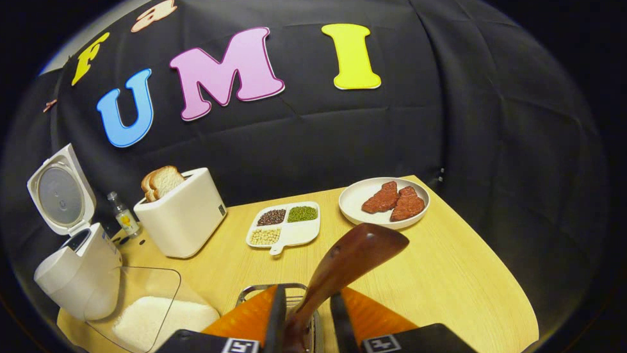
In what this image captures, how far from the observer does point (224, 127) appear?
59.8 cm

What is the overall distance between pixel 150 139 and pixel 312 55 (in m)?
0.64

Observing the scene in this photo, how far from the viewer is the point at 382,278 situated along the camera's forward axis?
249 mm

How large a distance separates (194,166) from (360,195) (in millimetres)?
552

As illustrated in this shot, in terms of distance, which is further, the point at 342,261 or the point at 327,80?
the point at 327,80

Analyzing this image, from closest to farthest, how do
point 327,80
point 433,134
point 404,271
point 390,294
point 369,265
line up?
point 369,265 < point 390,294 < point 404,271 < point 327,80 < point 433,134

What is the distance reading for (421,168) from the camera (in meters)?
0.71

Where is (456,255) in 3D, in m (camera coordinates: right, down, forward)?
(0.228, 0.132, 0.245)

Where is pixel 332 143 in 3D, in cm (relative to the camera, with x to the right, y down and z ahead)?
(6.1, -12.1, 65.1)

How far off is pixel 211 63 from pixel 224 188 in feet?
1.62

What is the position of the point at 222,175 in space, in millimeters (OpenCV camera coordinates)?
(-307, -10, 653)

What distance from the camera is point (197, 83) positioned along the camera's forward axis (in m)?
0.53

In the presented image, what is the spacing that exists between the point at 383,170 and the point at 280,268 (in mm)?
531

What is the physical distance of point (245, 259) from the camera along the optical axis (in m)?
0.36

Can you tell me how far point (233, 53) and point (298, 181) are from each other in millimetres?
541

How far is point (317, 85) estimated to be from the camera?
1.903ft

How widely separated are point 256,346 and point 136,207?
0.46 m

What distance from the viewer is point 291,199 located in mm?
567

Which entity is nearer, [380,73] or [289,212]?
[289,212]

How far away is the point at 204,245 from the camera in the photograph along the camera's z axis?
16.75 inches

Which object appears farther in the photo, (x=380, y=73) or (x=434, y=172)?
(x=434, y=172)

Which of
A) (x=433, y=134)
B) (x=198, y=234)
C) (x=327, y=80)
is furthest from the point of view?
(x=433, y=134)

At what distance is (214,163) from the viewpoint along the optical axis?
2.087 feet
